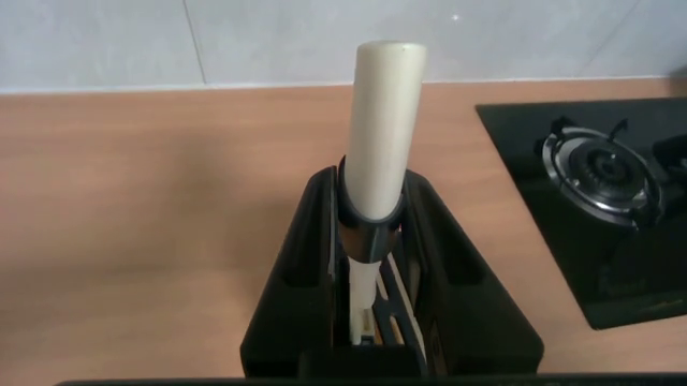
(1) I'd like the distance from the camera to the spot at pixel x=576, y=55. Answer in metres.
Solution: 0.625 m
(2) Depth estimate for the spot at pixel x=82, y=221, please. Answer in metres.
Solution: 0.461 m
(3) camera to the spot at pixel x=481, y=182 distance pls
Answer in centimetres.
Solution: 50.8 cm
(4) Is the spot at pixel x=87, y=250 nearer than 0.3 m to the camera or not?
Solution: no
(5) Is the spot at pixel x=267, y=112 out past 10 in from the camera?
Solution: yes
